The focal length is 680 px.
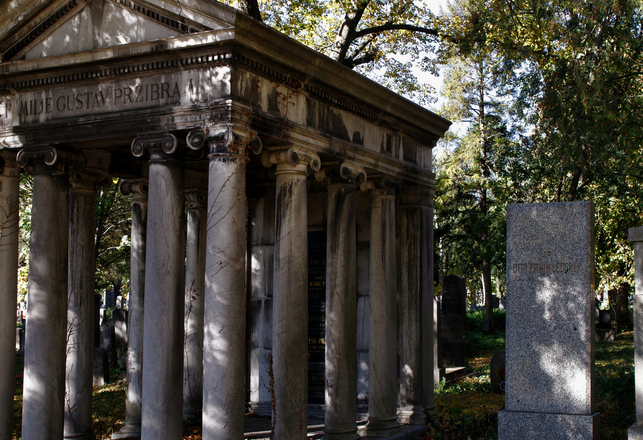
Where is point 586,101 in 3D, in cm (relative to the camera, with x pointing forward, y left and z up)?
(1336, -514, 229)

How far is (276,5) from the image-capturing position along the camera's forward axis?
60.5ft

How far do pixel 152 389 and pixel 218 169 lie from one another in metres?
2.47

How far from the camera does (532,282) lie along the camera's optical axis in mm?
9018

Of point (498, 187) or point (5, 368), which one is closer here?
point (5, 368)

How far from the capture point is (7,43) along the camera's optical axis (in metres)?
8.29

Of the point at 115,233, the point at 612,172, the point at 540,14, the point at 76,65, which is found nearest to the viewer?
the point at 76,65

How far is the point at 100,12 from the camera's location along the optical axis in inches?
310

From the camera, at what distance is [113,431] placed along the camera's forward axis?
408 inches

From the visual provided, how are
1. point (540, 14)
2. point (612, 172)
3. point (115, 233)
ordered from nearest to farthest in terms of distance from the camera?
point (540, 14) → point (612, 172) → point (115, 233)

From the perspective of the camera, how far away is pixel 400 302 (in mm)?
10783

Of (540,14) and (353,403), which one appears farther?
(540,14)

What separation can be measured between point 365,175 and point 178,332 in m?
3.48

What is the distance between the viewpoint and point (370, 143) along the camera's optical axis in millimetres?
9687

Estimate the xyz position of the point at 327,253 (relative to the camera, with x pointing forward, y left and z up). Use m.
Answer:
(9.16, -0.08, -0.46)

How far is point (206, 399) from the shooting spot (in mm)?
6898

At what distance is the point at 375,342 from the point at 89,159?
4713 mm

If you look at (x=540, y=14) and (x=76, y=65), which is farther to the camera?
(x=540, y=14)

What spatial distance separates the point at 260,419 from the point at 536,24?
10.6 metres

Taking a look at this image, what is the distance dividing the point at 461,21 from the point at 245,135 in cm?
1240

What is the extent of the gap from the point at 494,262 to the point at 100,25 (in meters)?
20.9

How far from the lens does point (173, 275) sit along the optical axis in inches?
290

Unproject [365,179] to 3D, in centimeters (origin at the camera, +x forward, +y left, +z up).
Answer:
(942, -61, 56)
